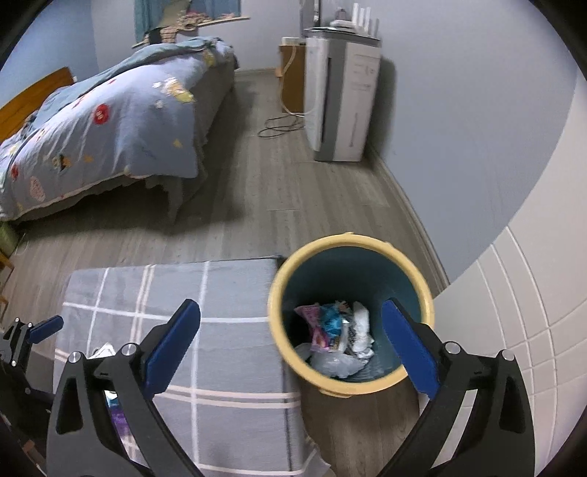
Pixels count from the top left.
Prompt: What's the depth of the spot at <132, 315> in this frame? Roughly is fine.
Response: Around 32 cm.

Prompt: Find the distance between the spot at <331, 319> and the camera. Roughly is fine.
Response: Its depth is about 44 cm.

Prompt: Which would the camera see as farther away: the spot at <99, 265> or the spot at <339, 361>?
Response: The spot at <99, 265>, it's more distant.

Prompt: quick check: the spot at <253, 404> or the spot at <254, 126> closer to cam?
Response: I'd say the spot at <253, 404>.

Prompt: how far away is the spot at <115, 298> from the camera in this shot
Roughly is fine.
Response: Looks like 33 cm.

